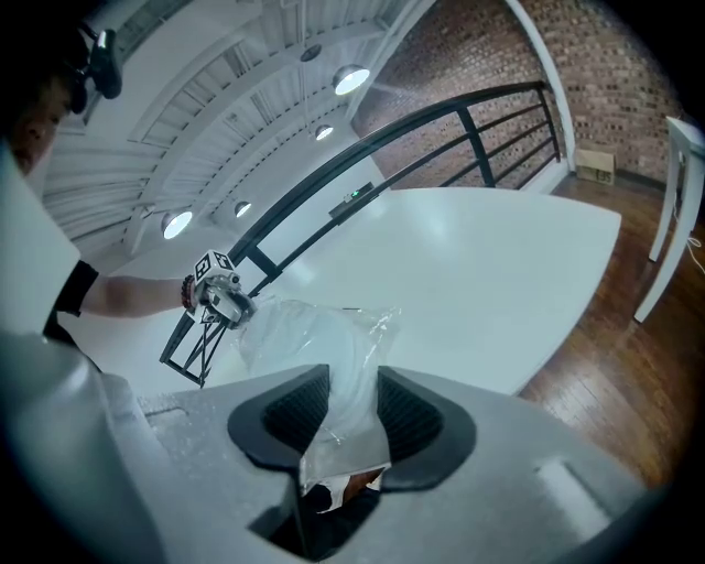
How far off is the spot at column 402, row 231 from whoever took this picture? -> 29.6cm
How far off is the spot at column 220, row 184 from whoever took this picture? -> 324.6cm
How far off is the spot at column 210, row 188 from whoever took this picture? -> 318.0cm
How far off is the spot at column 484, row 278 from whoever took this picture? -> 14.3cm
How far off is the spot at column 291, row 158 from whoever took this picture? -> 479.9cm
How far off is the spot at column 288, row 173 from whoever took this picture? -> 501.7cm
